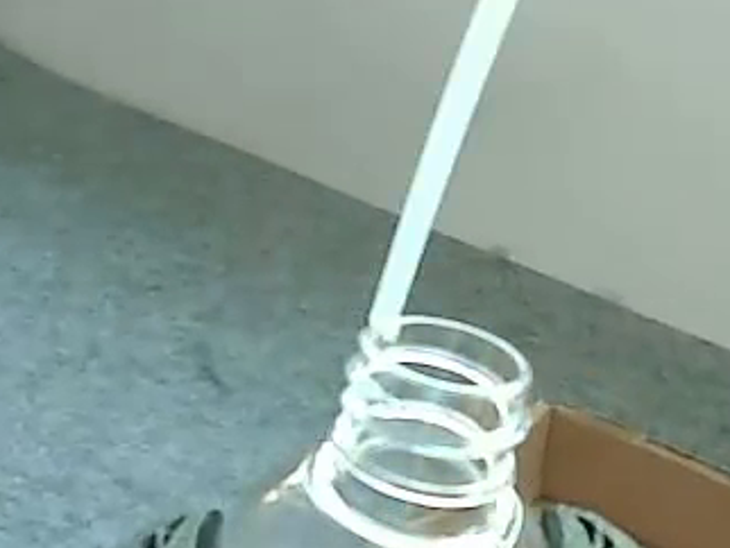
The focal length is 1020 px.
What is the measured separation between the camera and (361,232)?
549 mm

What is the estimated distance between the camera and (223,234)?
531 millimetres

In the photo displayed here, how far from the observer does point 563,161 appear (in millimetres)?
505

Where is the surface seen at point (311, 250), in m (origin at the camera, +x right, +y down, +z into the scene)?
(-0.027, -0.012, 0.526)

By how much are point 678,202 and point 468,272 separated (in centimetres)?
11.0

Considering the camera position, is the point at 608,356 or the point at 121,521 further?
the point at 608,356

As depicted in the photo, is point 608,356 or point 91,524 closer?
point 91,524

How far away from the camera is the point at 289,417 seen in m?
0.401

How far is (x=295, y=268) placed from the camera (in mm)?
507

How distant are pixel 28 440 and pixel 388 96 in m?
0.271

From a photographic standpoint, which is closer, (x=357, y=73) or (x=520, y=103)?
(x=520, y=103)

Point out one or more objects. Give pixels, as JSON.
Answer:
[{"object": "thin dip tube", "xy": [481, 75]}]

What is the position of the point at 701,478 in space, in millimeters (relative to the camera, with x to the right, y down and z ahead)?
(113, 69, 336)

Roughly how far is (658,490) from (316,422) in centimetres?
13.3

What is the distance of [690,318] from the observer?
0.493 meters

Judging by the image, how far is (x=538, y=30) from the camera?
1.609 feet

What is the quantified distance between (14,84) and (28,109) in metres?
0.045

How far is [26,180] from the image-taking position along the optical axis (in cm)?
56.0
